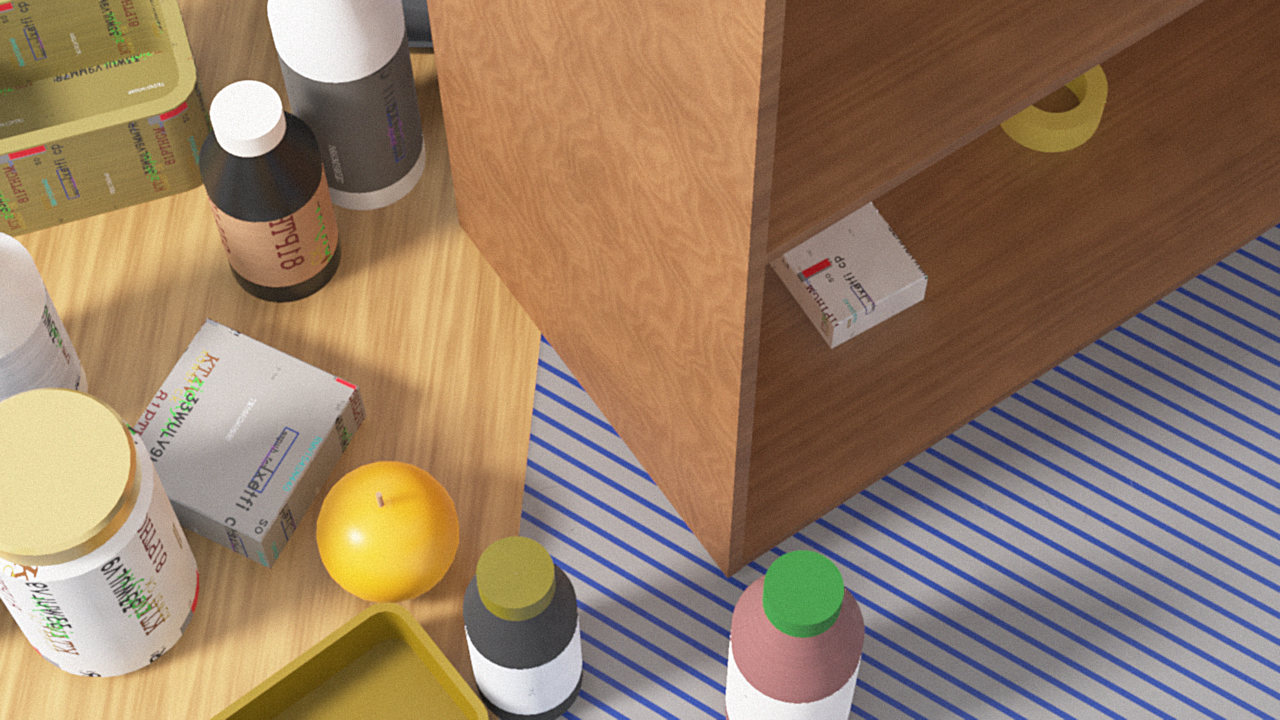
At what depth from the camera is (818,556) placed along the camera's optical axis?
878 mm

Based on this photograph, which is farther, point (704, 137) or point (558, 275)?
point (558, 275)

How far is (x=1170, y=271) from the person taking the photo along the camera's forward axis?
1.083m

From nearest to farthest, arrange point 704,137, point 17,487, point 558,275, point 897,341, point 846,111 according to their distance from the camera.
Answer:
1. point 704,137
2. point 846,111
3. point 17,487
4. point 558,275
5. point 897,341

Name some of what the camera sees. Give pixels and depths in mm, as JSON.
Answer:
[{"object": "box", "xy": [246, 439], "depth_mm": 1021}]

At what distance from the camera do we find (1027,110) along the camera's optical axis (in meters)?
1.103

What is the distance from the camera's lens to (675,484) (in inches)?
39.92

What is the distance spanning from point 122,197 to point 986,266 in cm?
40.6

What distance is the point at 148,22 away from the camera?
3.712 feet

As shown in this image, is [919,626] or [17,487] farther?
[919,626]

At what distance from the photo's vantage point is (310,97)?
1034mm

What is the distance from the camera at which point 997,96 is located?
0.817 metres

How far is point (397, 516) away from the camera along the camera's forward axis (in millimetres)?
976

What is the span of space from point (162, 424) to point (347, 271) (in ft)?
0.403

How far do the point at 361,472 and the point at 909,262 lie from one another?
0.266 metres

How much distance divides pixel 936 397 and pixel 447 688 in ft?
0.837

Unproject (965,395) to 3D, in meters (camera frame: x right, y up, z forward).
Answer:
(0.146, -0.016, 1.054)

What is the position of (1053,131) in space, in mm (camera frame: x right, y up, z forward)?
(194, 107, 1099)
